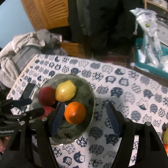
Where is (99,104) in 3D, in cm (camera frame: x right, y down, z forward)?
(4.7, 6.2, 23.6)

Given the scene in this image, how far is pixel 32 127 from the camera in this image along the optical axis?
62mm

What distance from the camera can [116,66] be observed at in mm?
290

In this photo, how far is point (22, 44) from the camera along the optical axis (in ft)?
1.221

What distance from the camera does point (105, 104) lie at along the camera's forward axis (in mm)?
228

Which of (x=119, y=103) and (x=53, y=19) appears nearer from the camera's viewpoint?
(x=119, y=103)

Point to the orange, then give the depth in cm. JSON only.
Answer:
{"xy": [75, 112], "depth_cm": 19.9}

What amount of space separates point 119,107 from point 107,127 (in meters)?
0.067

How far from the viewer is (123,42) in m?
0.438

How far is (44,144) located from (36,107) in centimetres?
31.0

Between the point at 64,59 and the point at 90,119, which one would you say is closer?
the point at 90,119

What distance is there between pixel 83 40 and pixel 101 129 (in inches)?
22.54

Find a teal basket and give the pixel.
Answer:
(153, 68)

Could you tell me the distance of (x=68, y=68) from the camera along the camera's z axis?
0.352 metres

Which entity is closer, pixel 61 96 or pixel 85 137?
pixel 85 137

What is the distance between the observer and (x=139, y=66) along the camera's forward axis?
32.7 cm

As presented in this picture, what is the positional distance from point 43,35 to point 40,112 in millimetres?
746

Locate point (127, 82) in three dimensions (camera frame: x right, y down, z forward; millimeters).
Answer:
(147, -5, 237)

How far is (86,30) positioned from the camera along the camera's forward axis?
0.437 meters
